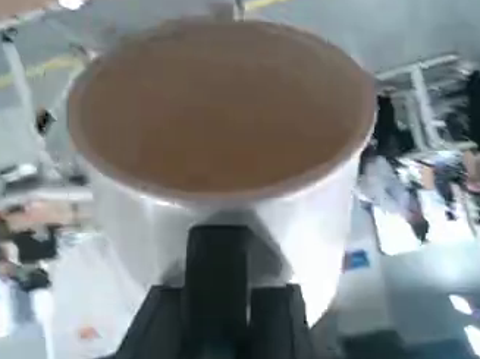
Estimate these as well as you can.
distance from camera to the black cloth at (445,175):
551.8 cm
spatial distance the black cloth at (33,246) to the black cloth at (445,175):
410.6 cm
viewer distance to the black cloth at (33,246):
252.3 cm
